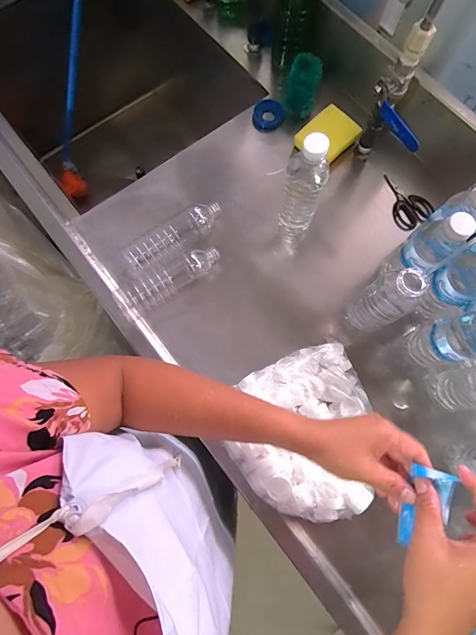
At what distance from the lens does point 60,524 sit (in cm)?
20.3

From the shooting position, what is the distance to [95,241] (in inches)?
22.62

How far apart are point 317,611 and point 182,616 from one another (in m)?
1.136

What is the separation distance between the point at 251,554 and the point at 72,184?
137.9 centimetres

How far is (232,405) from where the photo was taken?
13.91 inches

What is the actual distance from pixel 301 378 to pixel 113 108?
1.068 meters

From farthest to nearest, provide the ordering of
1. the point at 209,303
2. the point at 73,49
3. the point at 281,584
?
the point at 281,584 → the point at 73,49 → the point at 209,303

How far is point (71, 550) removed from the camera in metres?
0.199

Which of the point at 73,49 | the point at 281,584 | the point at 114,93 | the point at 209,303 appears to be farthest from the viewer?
the point at 281,584

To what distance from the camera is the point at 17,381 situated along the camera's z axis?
251mm

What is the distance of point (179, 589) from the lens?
0.806ft

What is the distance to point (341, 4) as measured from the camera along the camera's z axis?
0.610 m

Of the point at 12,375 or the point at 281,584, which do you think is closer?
the point at 12,375

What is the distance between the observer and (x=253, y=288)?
22.12 inches

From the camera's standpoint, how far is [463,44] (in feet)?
1.827

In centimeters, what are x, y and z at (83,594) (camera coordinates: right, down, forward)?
(-8.9, 15.9, 19.4)

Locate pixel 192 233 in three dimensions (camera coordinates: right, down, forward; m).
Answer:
(-0.076, -0.142, 0.571)

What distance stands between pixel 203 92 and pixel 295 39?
61.0 centimetres

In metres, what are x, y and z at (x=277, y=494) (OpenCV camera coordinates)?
(0.049, 0.222, 0.426)

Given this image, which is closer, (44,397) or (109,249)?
(44,397)

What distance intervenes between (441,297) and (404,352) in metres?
0.105

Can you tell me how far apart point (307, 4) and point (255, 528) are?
1.498 m

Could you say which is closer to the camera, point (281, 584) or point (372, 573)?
point (372, 573)
